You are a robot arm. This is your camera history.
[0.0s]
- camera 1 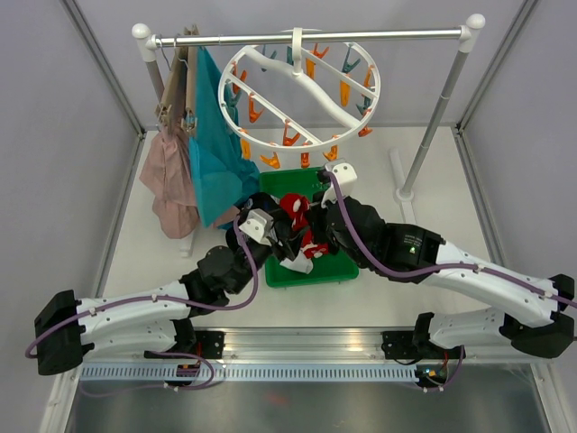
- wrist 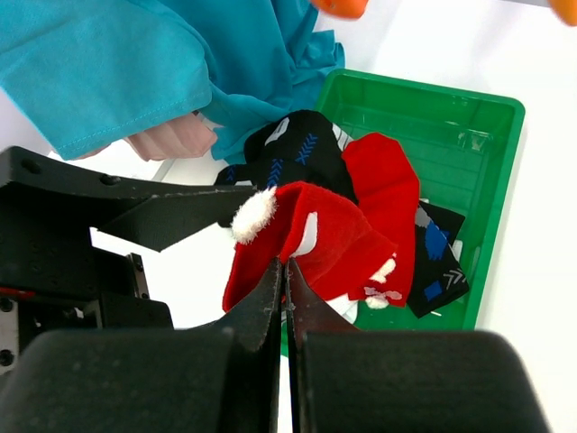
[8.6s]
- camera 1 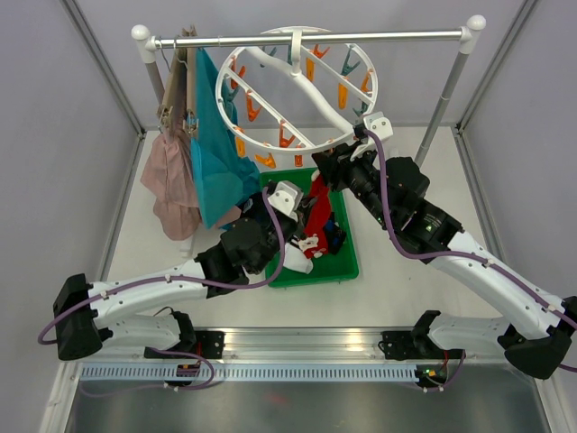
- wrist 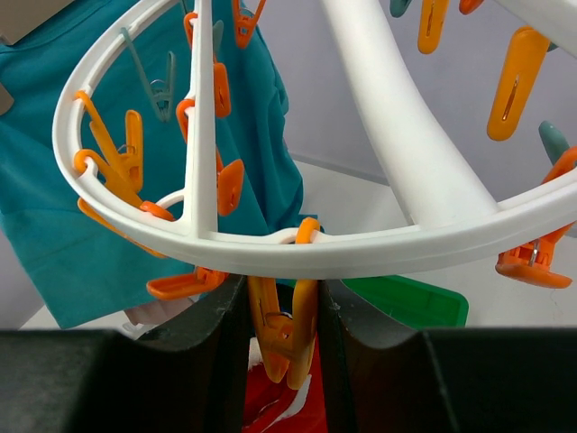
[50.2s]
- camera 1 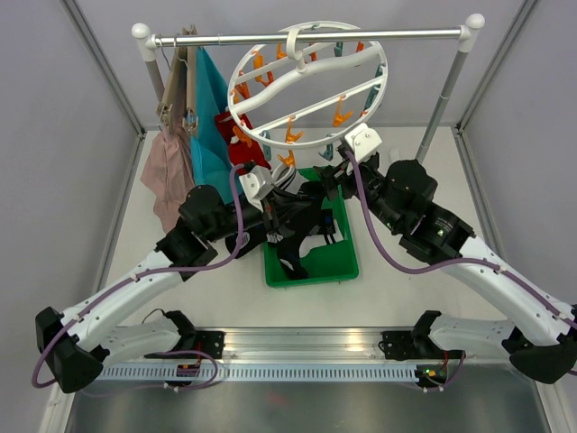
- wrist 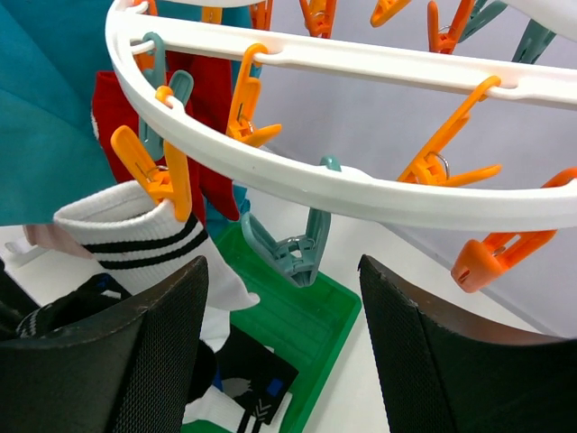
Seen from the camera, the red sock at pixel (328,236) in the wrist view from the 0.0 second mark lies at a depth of 162 mm.
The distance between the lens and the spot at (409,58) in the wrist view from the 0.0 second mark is 539 mm.
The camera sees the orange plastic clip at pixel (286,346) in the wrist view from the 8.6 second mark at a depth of 122 mm.
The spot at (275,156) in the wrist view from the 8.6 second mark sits 510 mm from the camera.
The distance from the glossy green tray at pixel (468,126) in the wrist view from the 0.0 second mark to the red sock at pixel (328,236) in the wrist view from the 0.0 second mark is 406 mm.
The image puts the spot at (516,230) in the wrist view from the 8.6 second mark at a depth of 89 mm.
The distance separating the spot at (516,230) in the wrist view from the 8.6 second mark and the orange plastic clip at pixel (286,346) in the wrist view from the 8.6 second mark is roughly 79 mm.
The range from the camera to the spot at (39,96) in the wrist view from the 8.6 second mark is 257 mm.
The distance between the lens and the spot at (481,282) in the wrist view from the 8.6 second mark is 555 mm.
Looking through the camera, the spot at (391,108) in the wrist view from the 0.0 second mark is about 499 mm away.
